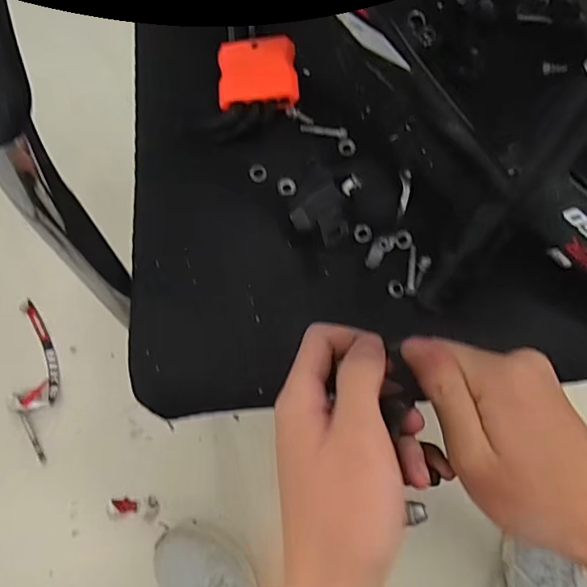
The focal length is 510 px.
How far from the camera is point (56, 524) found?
28.85 inches

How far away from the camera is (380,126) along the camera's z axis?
1.207 ft

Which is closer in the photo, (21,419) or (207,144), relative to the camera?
(207,144)

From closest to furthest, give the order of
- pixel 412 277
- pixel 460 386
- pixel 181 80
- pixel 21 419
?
1. pixel 460 386
2. pixel 412 277
3. pixel 181 80
4. pixel 21 419

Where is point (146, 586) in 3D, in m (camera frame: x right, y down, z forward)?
(-0.205, 0.409, 0.716)

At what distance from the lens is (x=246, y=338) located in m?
0.331

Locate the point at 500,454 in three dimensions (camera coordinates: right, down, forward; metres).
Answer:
(0.092, 0.071, 0.228)

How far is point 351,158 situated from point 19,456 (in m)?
0.684

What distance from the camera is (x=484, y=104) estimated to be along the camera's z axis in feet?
1.097

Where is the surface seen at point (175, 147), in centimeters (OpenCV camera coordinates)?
(-8.4, -10.3, 36.4)

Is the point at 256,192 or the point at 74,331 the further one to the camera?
the point at 74,331

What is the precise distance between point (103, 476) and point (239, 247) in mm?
562

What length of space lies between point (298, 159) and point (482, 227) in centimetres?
13.2

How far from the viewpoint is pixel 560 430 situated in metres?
0.231

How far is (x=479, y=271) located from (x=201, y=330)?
0.600 feet

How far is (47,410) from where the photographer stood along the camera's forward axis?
76.6 centimetres

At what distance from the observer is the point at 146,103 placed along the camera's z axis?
1.280ft

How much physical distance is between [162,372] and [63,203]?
0.417 ft

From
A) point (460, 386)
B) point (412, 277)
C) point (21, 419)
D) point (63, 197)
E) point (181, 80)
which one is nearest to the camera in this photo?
point (460, 386)

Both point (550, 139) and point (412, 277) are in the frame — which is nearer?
point (550, 139)

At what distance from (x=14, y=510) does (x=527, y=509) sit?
29.73 inches

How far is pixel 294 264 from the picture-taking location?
1.105 feet

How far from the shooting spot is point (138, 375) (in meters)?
0.342
